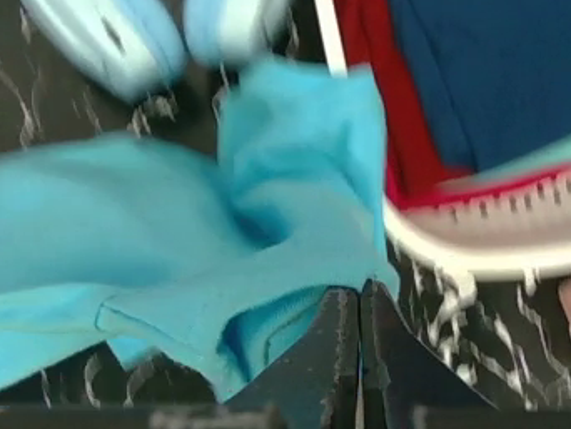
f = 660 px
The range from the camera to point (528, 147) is 0.372 meters.
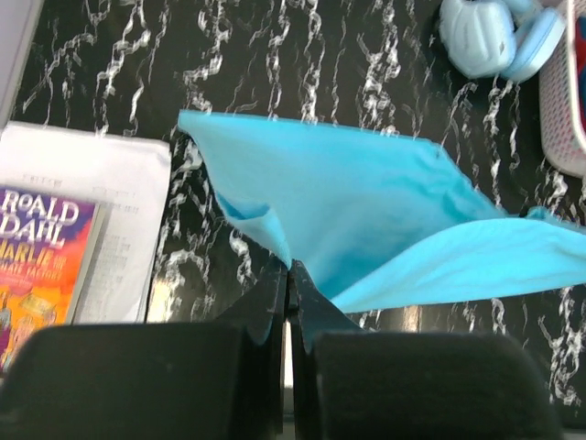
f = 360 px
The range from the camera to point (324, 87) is 0.554 meters.
